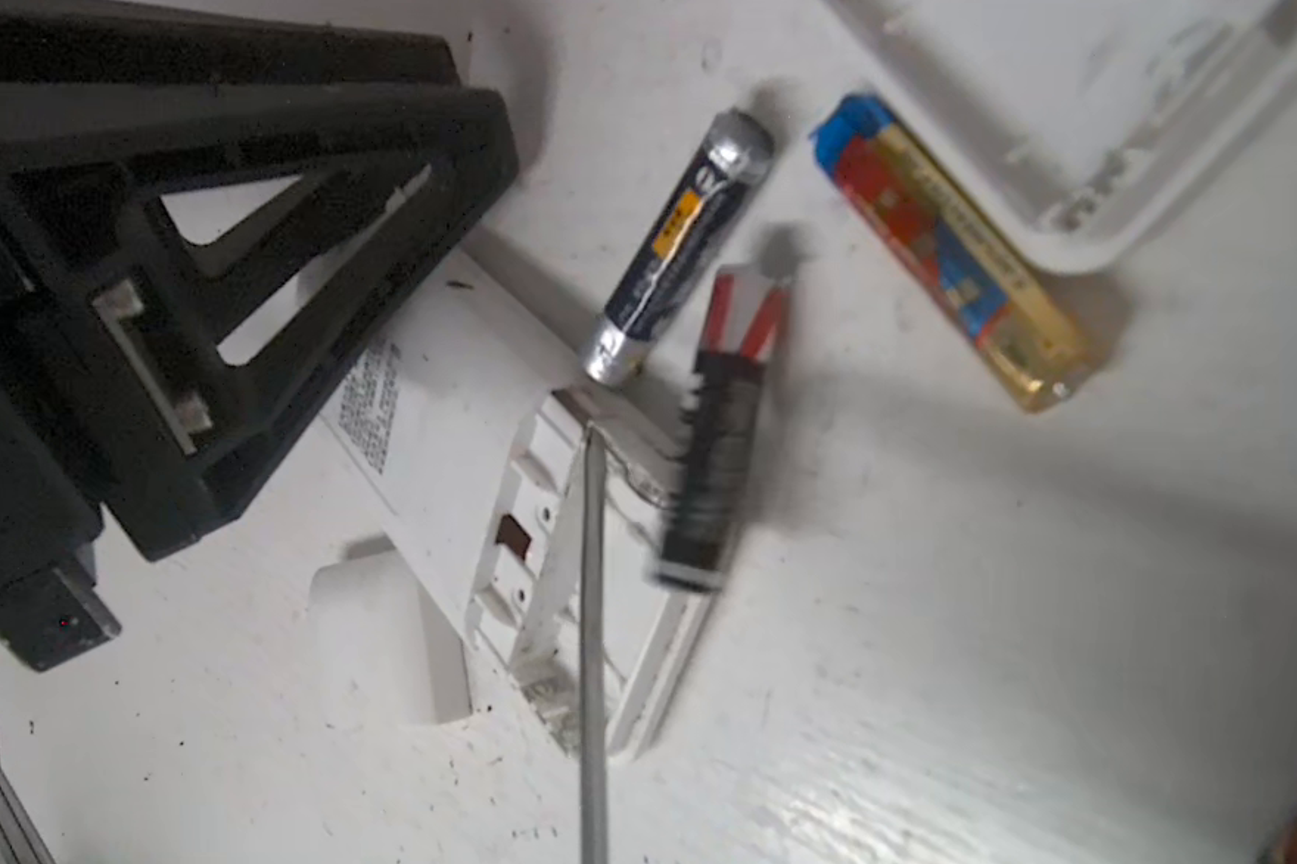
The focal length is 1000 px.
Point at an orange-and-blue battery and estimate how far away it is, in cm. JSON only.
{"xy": [923, 216], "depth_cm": 11.2}
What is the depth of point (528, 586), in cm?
16.6
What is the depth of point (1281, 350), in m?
0.095
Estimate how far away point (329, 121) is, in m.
0.148
